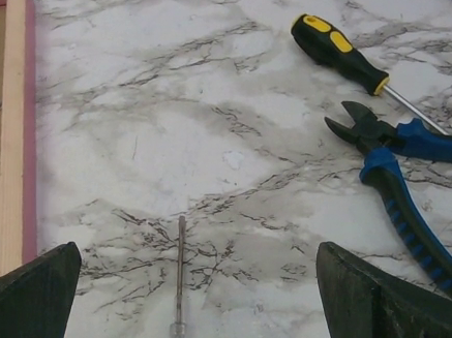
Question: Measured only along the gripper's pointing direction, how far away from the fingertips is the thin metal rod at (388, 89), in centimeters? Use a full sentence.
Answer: The remaining forward travel before the fingers are even with the thin metal rod at (388, 89) is 16.5 centimeters.

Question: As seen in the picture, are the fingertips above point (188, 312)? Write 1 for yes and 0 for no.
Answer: 1.

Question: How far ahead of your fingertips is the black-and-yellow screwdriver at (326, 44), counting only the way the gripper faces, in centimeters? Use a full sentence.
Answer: The axial distance from the jaws to the black-and-yellow screwdriver at (326, 44) is 19.5 centimeters.

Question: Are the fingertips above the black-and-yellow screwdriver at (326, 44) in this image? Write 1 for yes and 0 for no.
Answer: 0.

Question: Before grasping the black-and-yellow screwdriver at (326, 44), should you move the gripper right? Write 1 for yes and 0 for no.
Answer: 1

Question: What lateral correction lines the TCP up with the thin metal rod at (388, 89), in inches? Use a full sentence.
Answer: For the fingers to line up with the thin metal rod at (388, 89), the hand should shift 5.3 inches right.

